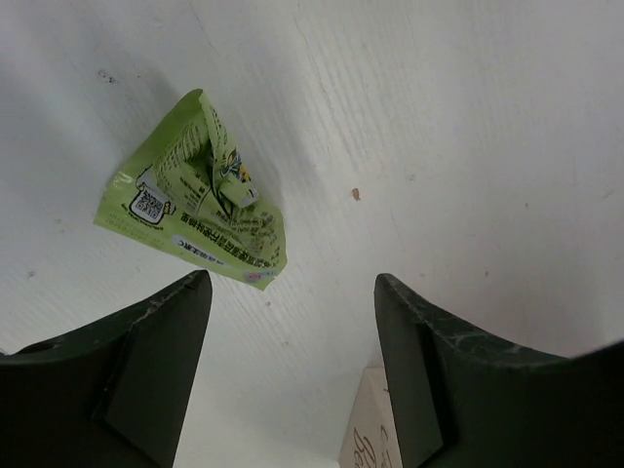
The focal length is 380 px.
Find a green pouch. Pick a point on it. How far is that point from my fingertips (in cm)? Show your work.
Where the fingertips would meet: pixel (290, 280), depth ≈ 14.9 cm
Green pouch: pixel (182, 197), depth ≈ 15.0 cm
Forward = object depth − fingertip depth = 15.0 − 14.9 = 0.1 cm
Right of the fingertips ≈ -4.2 cm
Down from the fingertips ≈ -3.3 cm
Distance = √(forward² + right² + down²) = √(0.1² + (-4.2)² + (-3.3)²) = 5.3 cm
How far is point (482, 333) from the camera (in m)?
0.086
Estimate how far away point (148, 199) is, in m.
0.169
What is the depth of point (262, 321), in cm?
22.5
